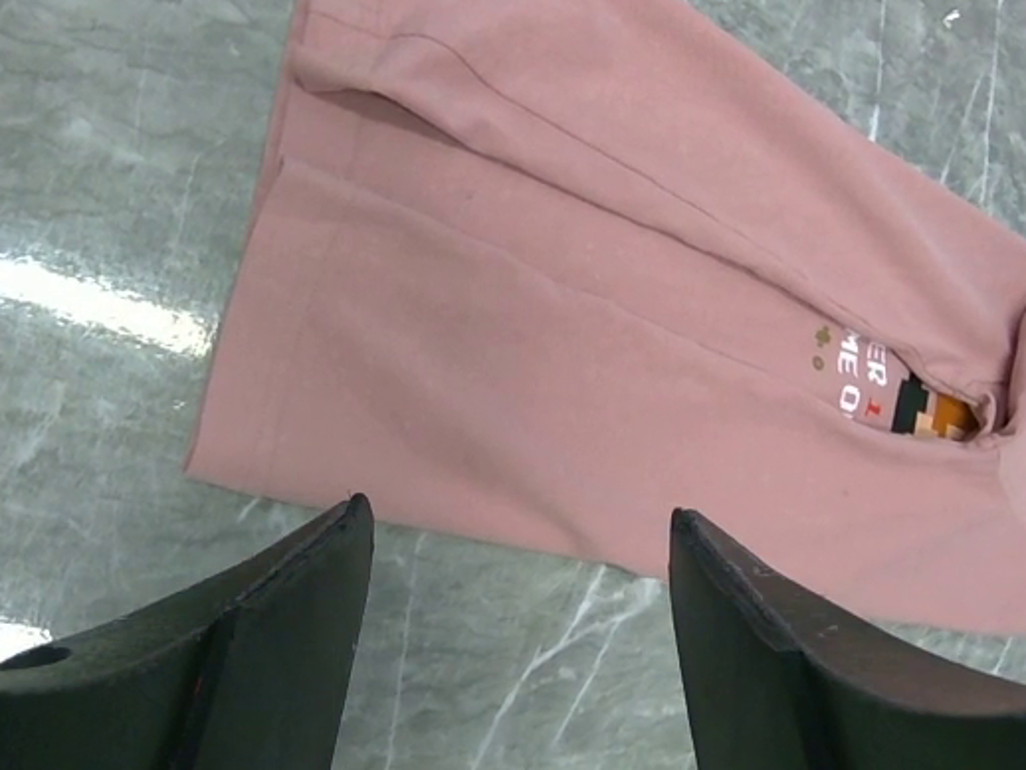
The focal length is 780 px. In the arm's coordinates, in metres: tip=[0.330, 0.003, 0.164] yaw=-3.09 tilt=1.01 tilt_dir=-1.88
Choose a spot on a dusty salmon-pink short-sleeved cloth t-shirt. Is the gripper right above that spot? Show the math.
Dusty salmon-pink short-sleeved cloth t-shirt: pixel (577, 282)
Spot straight below the gripper: (335, 488)
Offset right in the image ≈ 0.099 m
Offset up in the image ≈ 0.086 m
Image right, in the arm's axes = (cos(yaw), sin(yaw)) = (cos(-3.09), sin(-3.09)) = (-0.999, -0.052)
Image up, in the arm's axes = (-sin(yaw), cos(yaw)) = (0.052, -0.999)
Move = offset right · image right + offset up · image up = 0.099 · (-0.999, -0.052) + 0.086 · (0.052, -0.999) = (-0.094, -0.091) m
Target = tip + move = (0.330, 0.003) + (-0.094, -0.091) = (0.236, -0.088) m
Length of the move = √((-0.094)² + (-0.091)²) = 0.131 m
Lined up (within 0.02 m)? 0.131 ≥ 0.02, so no
